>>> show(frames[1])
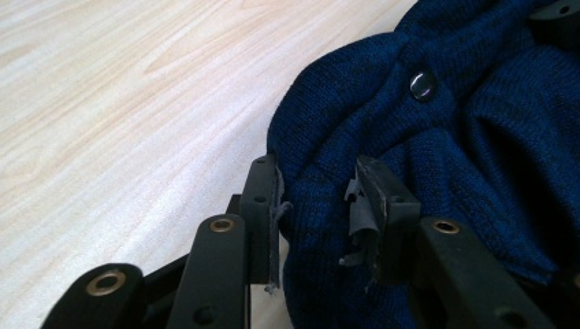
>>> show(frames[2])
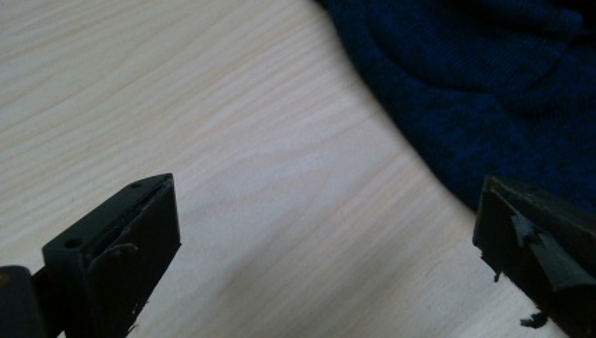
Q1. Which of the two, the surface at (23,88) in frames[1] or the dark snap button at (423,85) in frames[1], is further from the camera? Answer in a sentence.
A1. Looking at the surface at (23,88) in frames[1] and the dark snap button at (423,85) in frames[1], the one further back is the surface at (23,88) in frames[1].

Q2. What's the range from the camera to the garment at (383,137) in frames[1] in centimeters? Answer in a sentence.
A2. The garment at (383,137) in frames[1] appears at a camera distance of 9.8 cm.

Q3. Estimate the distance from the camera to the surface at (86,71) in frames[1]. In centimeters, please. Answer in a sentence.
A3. From the lens, the surface at (86,71) in frames[1] is about 16.6 cm away.

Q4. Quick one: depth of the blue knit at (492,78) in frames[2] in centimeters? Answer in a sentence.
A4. Seen from the camera, the blue knit at (492,78) in frames[2] lies at a depth of 14.7 cm.

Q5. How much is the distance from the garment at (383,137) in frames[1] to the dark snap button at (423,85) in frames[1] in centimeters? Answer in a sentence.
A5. A string stretched from the garment at (383,137) in frames[1] to the dark snap button at (423,85) in frames[1] would measure 2.2 cm.

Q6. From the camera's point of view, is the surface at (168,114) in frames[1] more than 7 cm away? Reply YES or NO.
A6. YES.

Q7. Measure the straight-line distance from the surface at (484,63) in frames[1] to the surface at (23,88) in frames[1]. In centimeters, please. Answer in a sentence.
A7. The actual distance between the surface at (484,63) in frames[1] and the surface at (23,88) in frames[1] is close to 22.0 cm.

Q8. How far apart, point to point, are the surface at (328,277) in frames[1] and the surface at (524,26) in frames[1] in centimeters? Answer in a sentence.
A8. The surface at (524,26) in frames[1] lies at a distance from the surface at (328,277) in frames[1] of about 11.7 cm.

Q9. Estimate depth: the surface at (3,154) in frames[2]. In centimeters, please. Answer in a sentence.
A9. The scene depth at the surface at (3,154) in frames[2] is 15.1 cm.

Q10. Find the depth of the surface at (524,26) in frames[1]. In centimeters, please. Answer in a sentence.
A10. Relative to the camera, the surface at (524,26) in frames[1] sits at a depth of 11.1 cm.

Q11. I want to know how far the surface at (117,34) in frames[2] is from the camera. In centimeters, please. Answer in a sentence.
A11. Relative to the camera, the surface at (117,34) in frames[2] sits at a depth of 18.5 cm.

